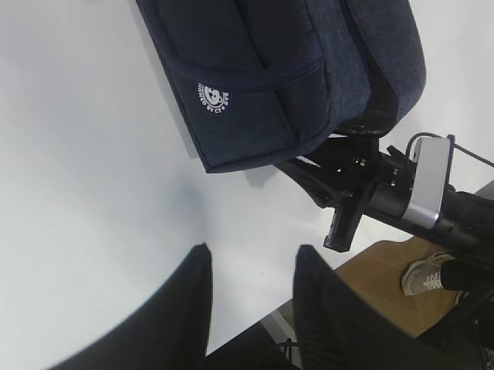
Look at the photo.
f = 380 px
delta to the white logo (gripper frame): Left by 3.1 centimetres, then up by 1.8 centimetres, then forward by 21.9 centimetres.
distance from fingertips to the bag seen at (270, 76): 17.1 centimetres.
